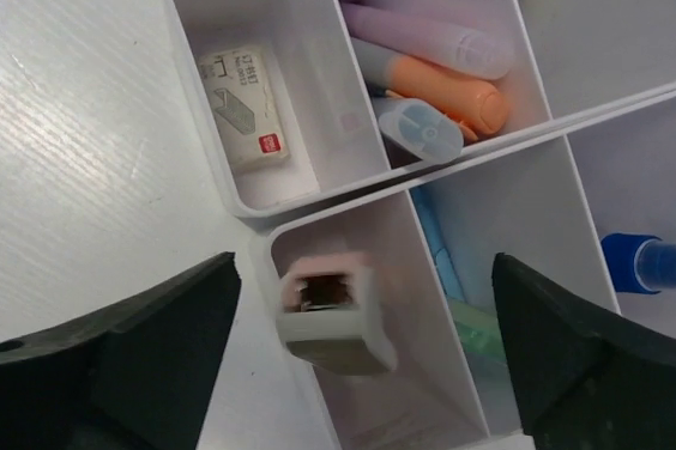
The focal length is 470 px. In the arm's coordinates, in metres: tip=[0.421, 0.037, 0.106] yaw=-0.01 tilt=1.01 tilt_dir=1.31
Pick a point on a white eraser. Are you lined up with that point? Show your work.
White eraser: at (246, 107)
Going straight down, the gripper lands at: (306, 259)
Gap right in the image ≈ -0.032 m
Gap up in the image ≈ 0.069 m
Image right, in the arm's axes = (cos(yaw), sin(yaw)) = (cos(-0.01), sin(-0.01)) = (1.000, -0.010)
Image up, in the arm's axes = (-sin(yaw), cos(yaw)) = (0.010, 1.000)
Move = gap right × image right + gap up × image up = -0.032 × (1.000, -0.010) + 0.069 × (0.010, 1.000) = (-0.031, 0.069) m
Target = tip + move = (0.421, 0.037) + (-0.031, 0.069) = (0.390, 0.106) m
Distance to move = √((-0.031)² + 0.069²) = 0.076 m
Lined up (within 0.02 m)? 0.076 ≥ 0.02, so no
